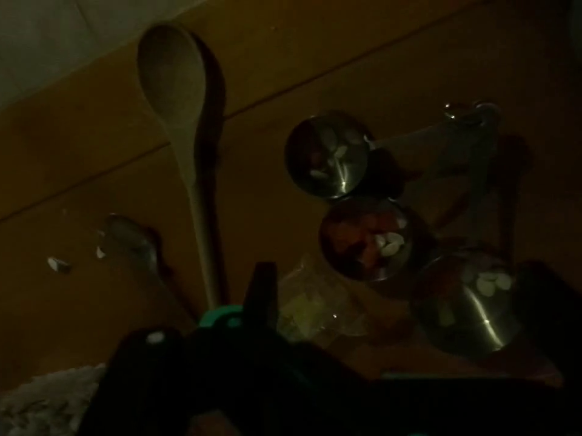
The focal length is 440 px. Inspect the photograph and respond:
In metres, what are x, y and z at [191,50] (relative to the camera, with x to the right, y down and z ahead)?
(-0.073, -0.124, 0.334)

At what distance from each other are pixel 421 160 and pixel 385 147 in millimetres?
29

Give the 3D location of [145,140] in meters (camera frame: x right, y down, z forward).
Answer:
(-0.121, -0.065, 0.379)

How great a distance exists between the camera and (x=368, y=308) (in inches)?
15.34

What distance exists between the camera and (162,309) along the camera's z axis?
443mm

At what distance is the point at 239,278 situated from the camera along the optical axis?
1.345 ft

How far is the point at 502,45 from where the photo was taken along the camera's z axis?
0.296 metres

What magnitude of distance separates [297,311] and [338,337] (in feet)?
0.150

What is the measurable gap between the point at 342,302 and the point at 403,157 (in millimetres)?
139

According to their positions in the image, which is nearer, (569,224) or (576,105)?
(576,105)

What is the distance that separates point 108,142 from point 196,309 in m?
0.172

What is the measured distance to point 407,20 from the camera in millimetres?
305

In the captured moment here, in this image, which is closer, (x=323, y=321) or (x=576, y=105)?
(x=576, y=105)

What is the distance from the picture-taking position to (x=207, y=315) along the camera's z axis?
42.3 centimetres

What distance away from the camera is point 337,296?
390 millimetres

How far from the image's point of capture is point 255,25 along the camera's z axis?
329 mm

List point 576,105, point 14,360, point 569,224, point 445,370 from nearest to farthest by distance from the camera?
point 576,105 → point 569,224 → point 445,370 → point 14,360

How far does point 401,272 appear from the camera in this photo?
37.0cm

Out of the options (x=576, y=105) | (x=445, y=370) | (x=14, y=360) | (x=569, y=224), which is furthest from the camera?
(x=14, y=360)

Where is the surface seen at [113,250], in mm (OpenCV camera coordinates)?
(-167, 31, 429)

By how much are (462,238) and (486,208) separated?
0.030 m

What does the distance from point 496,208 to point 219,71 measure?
23.8 cm
